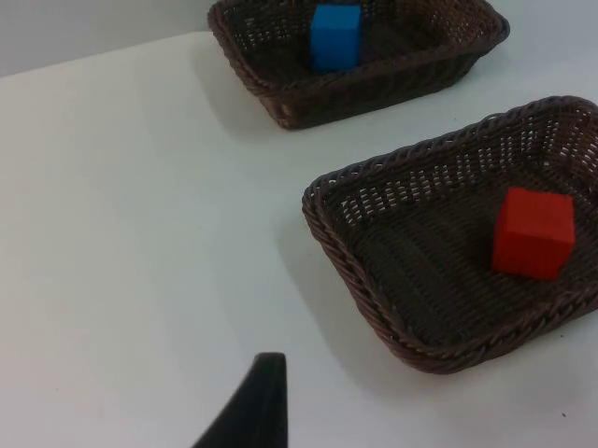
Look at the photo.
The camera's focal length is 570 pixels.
distance from the red cube @ (533, 233) to the blue cube @ (334, 36) - 0.307 m
the blue cube @ (334, 36) distance from viewpoint - 0.607 m
the red cube @ (533, 233) depth - 0.428 m
the point at (301, 342) camera depth - 0.443 m
the point at (188, 48) observed depth - 0.712 m
camera range to the point at (530, 329) - 0.379 m
